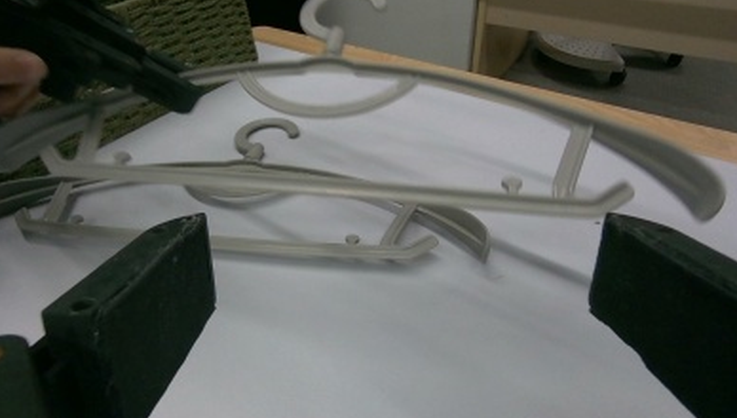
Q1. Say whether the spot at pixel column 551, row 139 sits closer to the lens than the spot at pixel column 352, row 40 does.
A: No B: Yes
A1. B: Yes

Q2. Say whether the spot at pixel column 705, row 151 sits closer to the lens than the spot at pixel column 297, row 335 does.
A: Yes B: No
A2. B: No

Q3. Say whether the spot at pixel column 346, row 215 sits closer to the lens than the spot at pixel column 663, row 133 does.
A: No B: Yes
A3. B: Yes

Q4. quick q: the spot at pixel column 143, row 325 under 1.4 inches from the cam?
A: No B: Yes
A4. A: No

